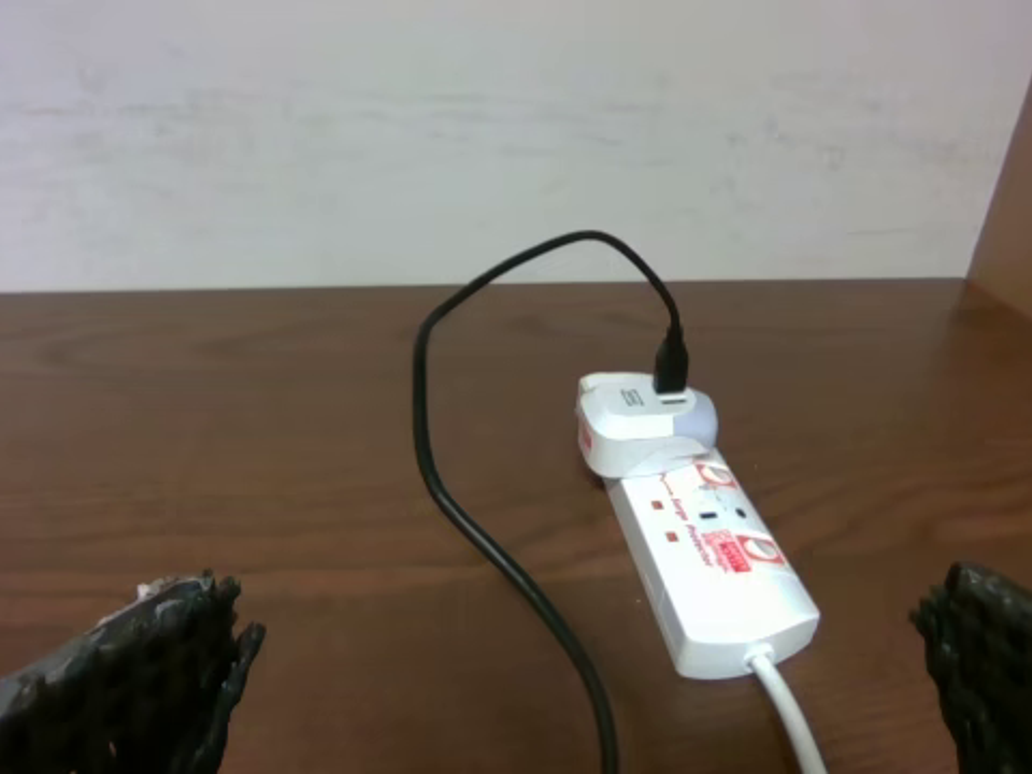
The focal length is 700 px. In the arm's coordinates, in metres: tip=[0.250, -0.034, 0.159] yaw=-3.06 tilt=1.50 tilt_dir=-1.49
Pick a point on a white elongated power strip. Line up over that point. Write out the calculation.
White elongated power strip: pixel (732, 603)
Where the gripper would land: below the image
Offset right in the image ≈ 0.073 m
Offset up in the image ≈ 0.143 m
Image right, in the arm's axes = (cos(yaw), sin(yaw)) = (cos(-3.06), sin(-3.06)) = (-0.997, -0.082)
Image up, in the arm's axes = (-sin(yaw), cos(yaw)) = (0.082, -0.997)
Move = offset right · image right + offset up · image up = 0.073 · (-0.997, -0.082) + 0.143 · (0.082, -0.997) = (-0.061, -0.149) m
Target = tip + move = (0.250, -0.034) + (-0.061, -0.149) = (0.189, -0.183) m
Distance to move = √((-0.061)² + (-0.149)²) = 0.161 m
Lined up before the move (within 0.02 m)? 0.161 ≥ 0.02, so no
